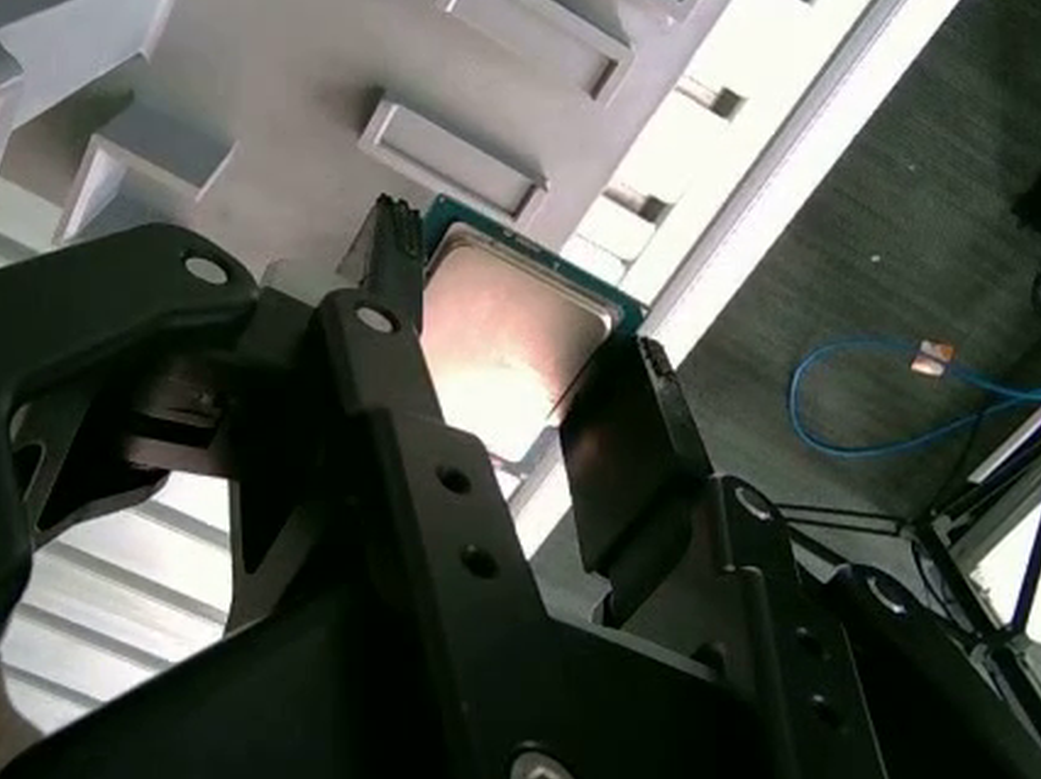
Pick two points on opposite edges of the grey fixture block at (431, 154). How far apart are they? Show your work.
Actual size ≈ 5.7 cm
Edge pixels: (369, 120), (534, 211)
Size in pixels = sqrt((534 - 369)^2 + (211 - 120)^2) = 188 px
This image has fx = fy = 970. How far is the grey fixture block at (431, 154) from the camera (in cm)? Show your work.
Distance from the camera = focal length * actual size / size in pixels = 970 * 5.7 / 188 = 29.4 cm
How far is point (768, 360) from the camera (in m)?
1.310
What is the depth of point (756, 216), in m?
0.317
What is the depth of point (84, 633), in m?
0.421
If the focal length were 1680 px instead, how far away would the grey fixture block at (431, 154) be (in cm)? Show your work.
Distance from the camera = focal length * actual size / size in pixels = 1680 * 5.7 / 188 = 50.9 cm
